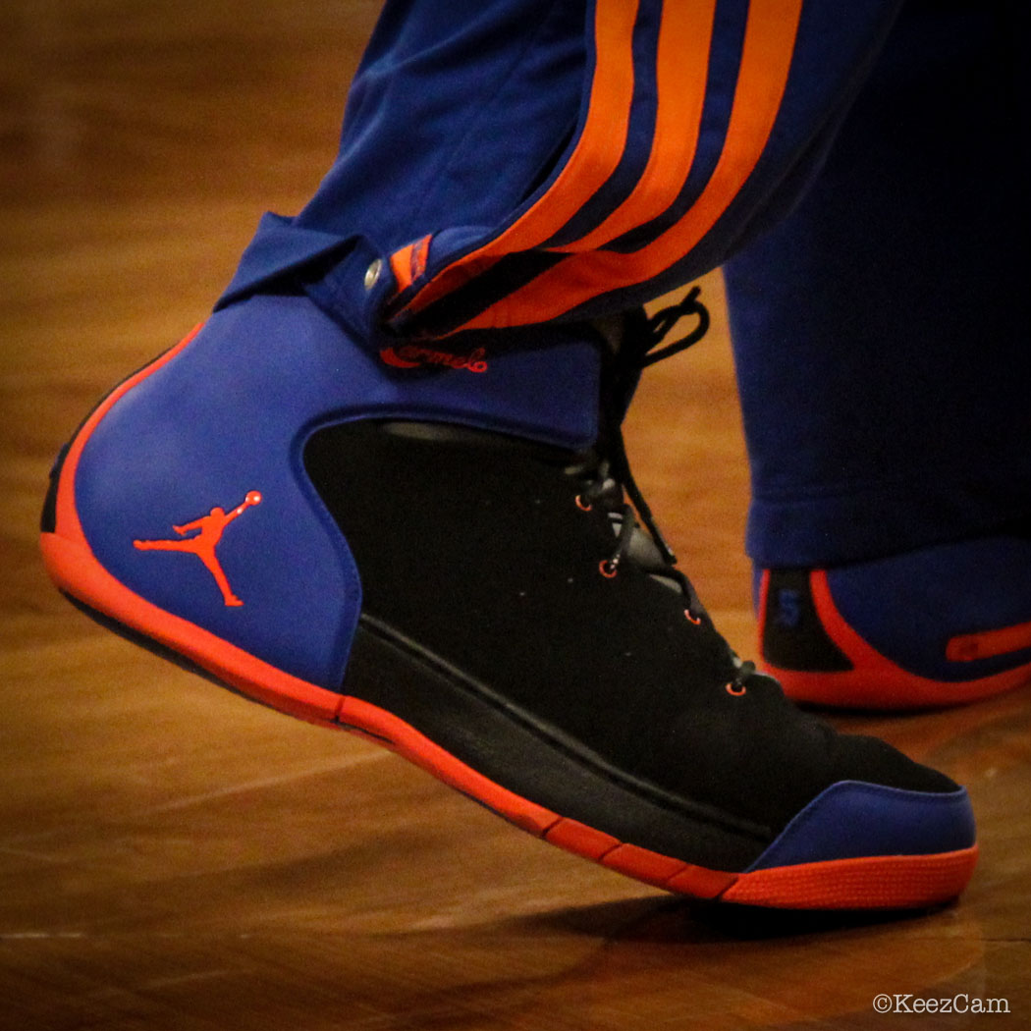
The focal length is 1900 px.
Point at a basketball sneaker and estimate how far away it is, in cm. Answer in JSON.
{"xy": [475, 596], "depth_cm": 63.4}
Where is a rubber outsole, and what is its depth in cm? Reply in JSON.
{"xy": [503, 800], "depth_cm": 63.1}
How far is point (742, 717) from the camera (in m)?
0.65
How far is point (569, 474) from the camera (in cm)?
66.0
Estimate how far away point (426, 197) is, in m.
0.60
